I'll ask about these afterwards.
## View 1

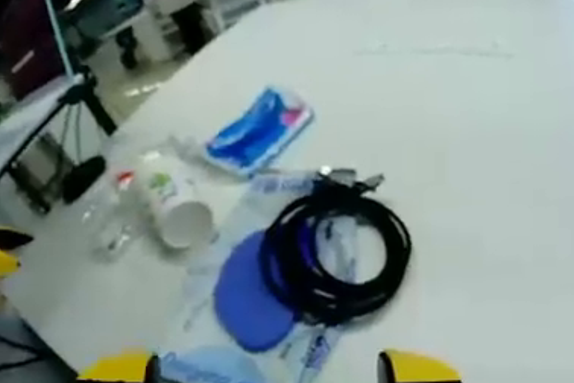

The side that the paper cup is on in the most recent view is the left.
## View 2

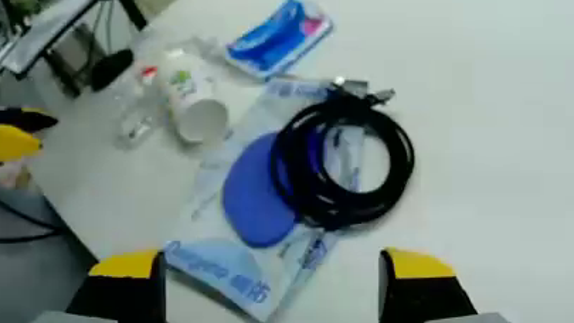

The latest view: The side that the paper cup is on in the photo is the left.
